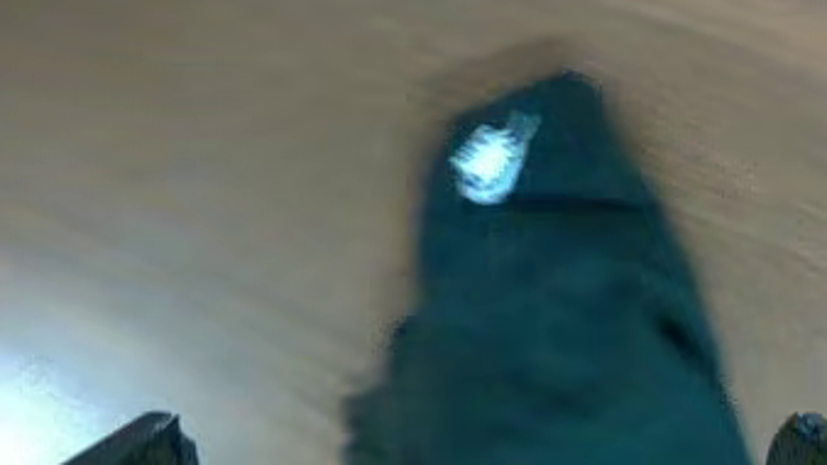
Input: Turning the photo upside down by spinning it 180 degrees, on which side would the black garment at pixel [546, 458] appear, right or left?
Output: Left.
Input: Splitting the photo down the middle, which half would be safe to throw away if the part of the black garment at pixel [546, 458] is needed, right or left?
Output: Left.
